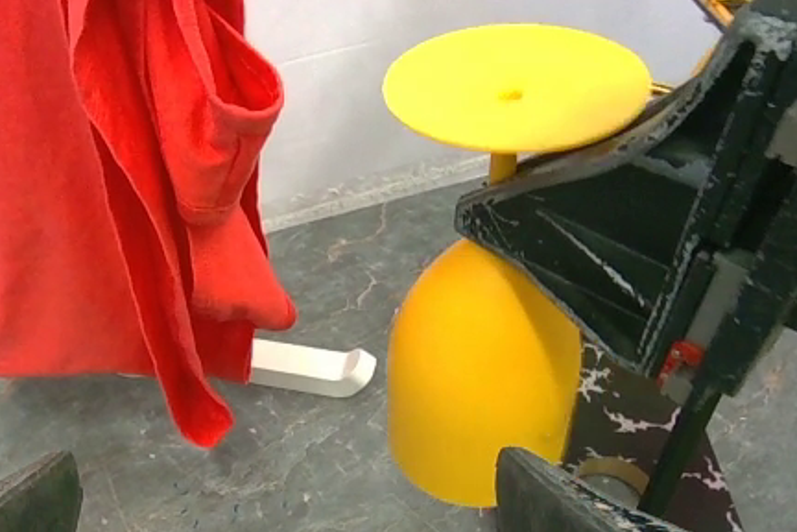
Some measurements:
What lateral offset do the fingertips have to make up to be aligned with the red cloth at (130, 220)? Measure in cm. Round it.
7 cm left.
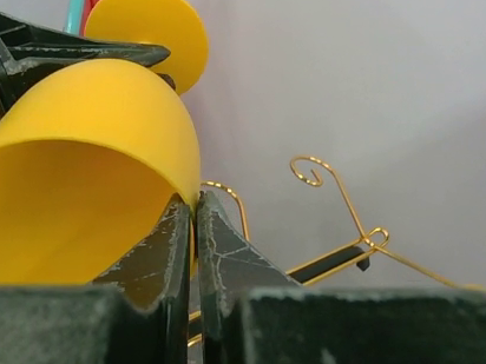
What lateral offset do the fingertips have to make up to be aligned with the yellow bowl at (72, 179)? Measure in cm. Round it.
5 cm left.
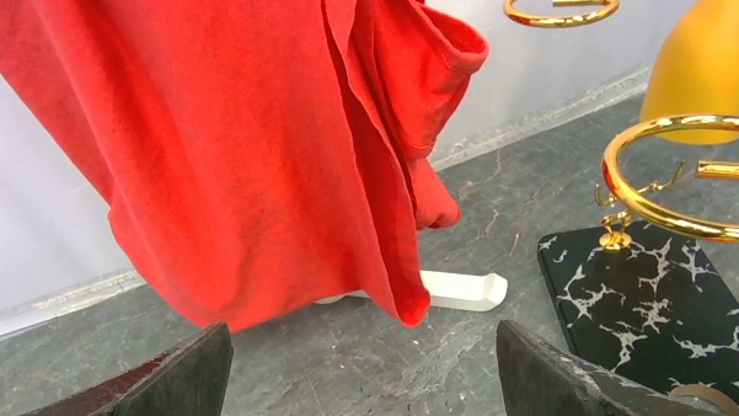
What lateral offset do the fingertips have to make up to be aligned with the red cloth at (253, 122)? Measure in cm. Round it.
7 cm left.
